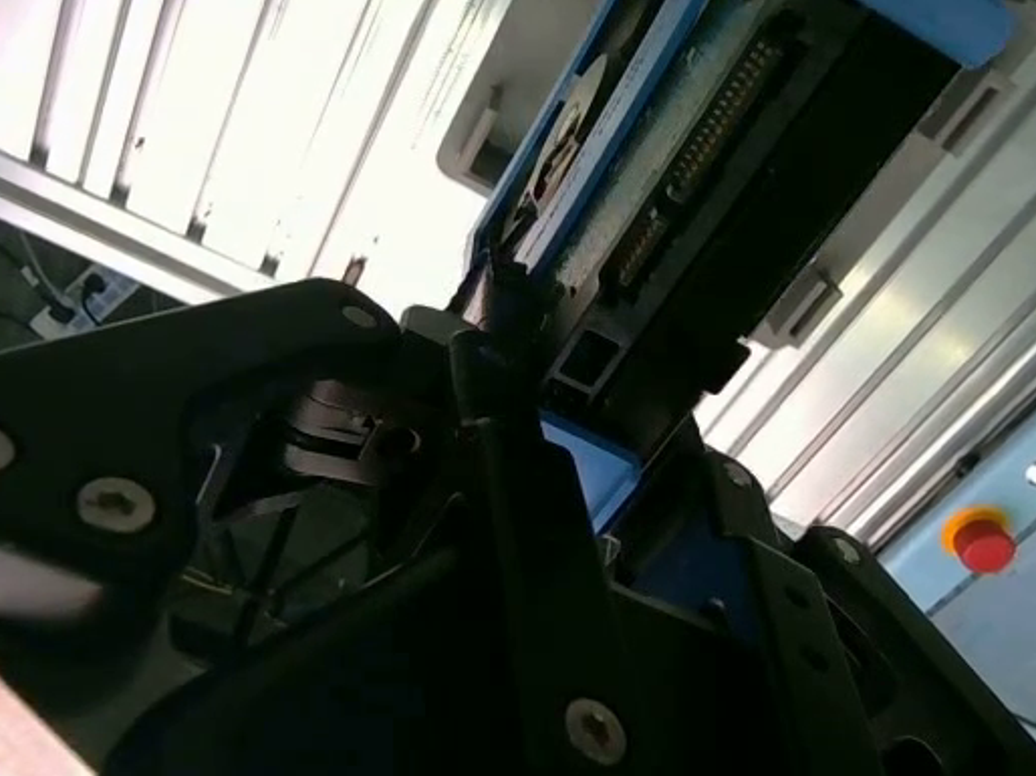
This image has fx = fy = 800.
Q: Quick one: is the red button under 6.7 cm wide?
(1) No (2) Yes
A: (2) Yes
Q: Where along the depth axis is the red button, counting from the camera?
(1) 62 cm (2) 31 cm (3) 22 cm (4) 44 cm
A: (4) 44 cm
